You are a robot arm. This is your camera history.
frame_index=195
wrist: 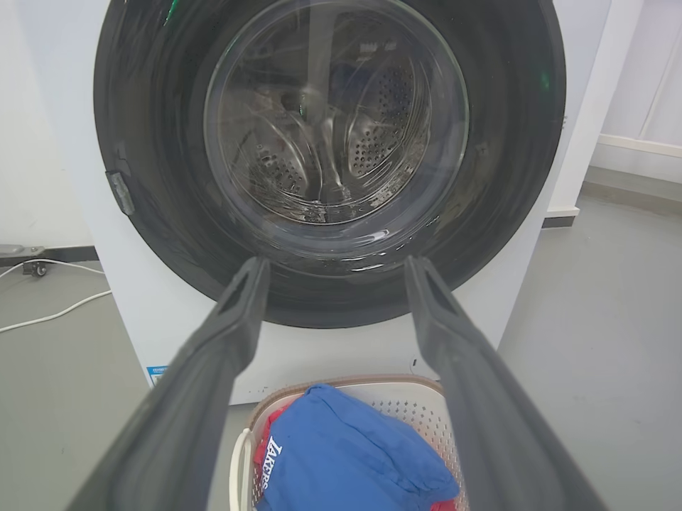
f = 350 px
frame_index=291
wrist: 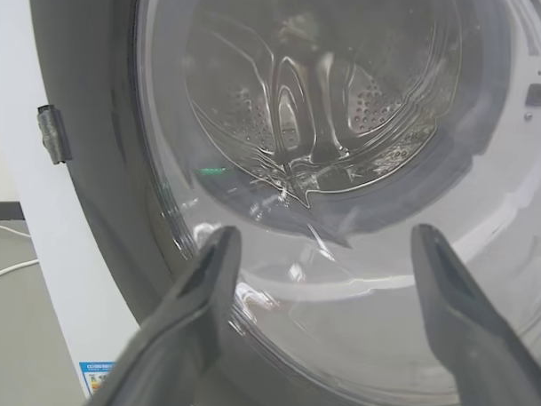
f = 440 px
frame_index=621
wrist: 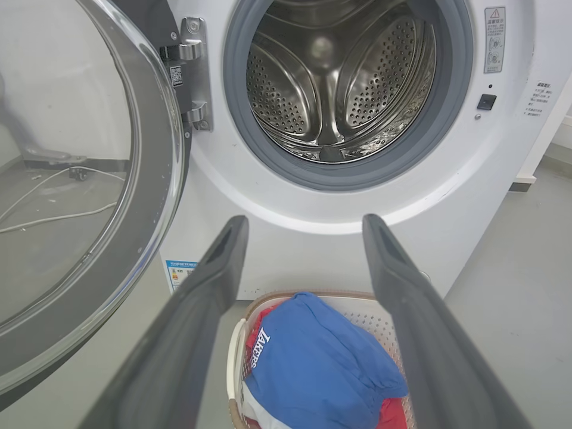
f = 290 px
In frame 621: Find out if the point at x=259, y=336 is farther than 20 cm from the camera yes
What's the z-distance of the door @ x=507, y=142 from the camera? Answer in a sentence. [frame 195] Seen from the camera, the door @ x=507, y=142 lies at a depth of 39.1 cm.
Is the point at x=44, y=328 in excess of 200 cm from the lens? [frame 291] no
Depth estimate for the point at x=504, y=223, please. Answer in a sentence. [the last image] From where the picture was taken, the point at x=504, y=223 is about 97.2 cm away.
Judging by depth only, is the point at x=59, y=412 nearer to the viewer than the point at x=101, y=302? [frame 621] no
